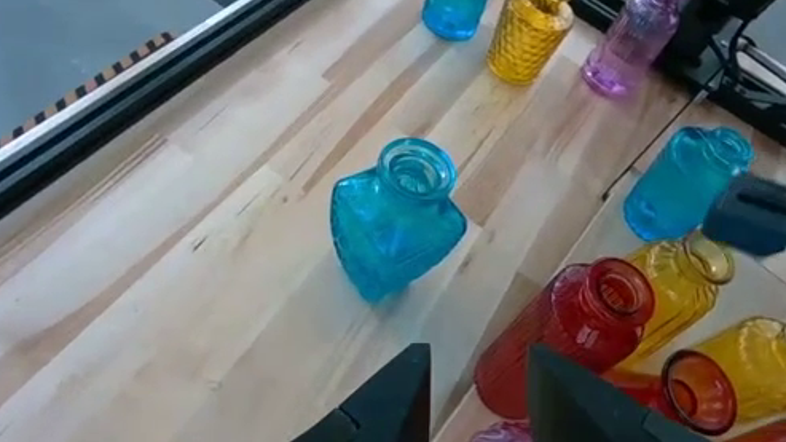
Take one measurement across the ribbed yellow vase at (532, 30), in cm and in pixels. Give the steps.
Physical size ≈ 6.6 cm
Opposite edges: (500, 20), (562, 41)
Apparent size = √((562 - 500)² + (41 - 20)²) = 65 px
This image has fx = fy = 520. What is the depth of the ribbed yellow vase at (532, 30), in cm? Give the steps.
Distance from the camera = focal length × physical size / apparent size = 520 × 6.6 / 65 = 52.8 cm
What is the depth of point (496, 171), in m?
0.491
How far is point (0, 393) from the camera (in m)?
0.295
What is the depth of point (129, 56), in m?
1.474
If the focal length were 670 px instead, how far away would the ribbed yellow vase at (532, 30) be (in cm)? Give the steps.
Distance from the camera = focal length × physical size / apparent size = 670 × 6.6 / 65 = 68.0 cm
